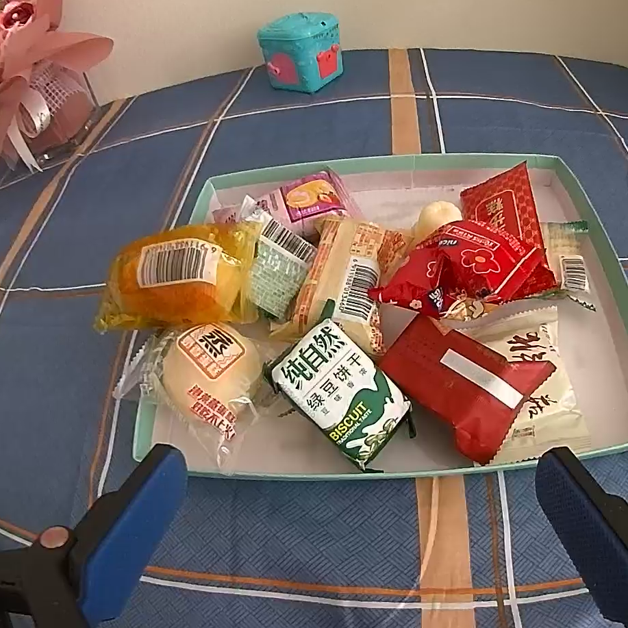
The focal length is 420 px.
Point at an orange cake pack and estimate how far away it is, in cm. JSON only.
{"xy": [175, 279], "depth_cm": 20.0}
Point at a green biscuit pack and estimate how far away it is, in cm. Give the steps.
Pixel: (340, 389)
Edges: (294, 345), (389, 440)
Size in pixels = sqrt((389 - 294)^2 + (440 - 345)^2) = 134 px
Physical size ≈ 6.4 cm
Distance from the camera = focal length * physical size / size in pixels = 420 * 6.4 / 134 = 20.1 cm
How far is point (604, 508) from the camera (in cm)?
7.1
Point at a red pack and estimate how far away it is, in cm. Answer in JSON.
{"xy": [463, 385], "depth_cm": 19.1}
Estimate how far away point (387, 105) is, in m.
0.400
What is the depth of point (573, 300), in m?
0.242
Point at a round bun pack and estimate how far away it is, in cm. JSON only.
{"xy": [207, 372], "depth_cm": 20.2}
